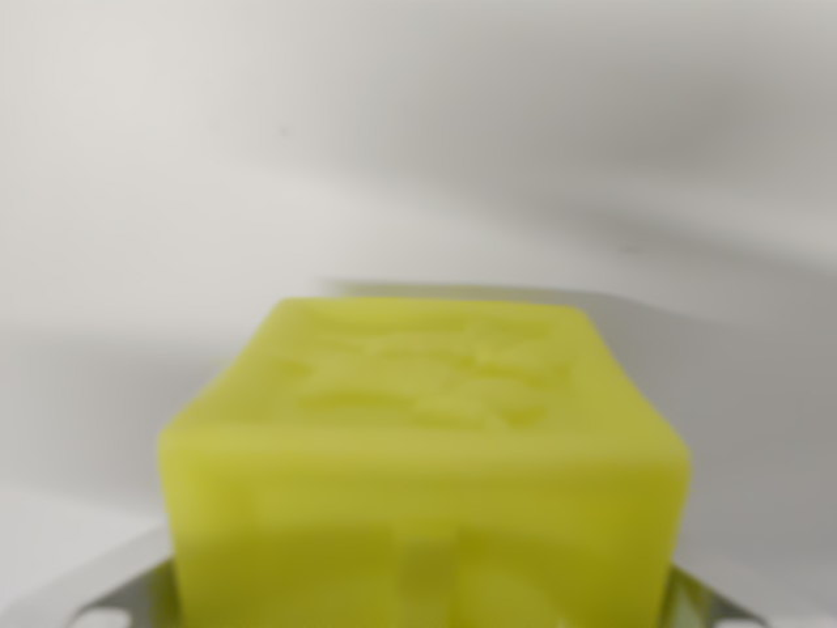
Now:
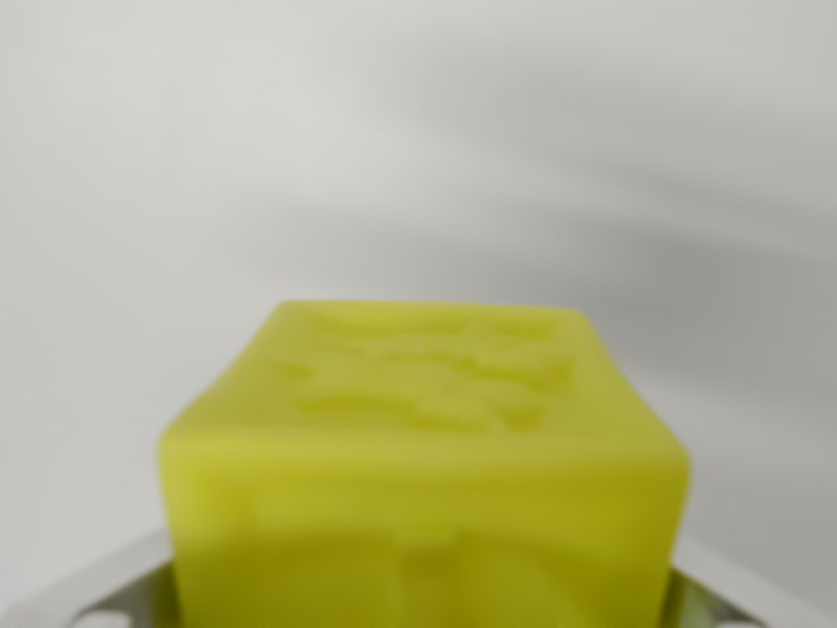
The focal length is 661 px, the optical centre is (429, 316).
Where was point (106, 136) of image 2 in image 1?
out of view
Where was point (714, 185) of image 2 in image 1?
out of view
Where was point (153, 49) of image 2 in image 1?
out of view
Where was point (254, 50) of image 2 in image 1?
out of view
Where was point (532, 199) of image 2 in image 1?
[693, 313]
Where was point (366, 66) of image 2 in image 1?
out of view
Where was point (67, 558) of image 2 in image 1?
out of view
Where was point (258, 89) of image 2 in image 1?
out of view
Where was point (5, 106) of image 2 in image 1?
out of view
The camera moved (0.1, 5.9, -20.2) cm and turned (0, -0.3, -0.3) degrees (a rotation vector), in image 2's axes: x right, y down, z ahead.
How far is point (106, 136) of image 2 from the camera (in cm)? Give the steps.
Match in image 1: out of view, so can't triangulate
Estimated depth ≈ 32.6 cm
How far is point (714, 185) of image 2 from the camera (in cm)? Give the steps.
Match in image 1: out of view, so can't triangulate
Estimated depth ≈ 33.4 cm
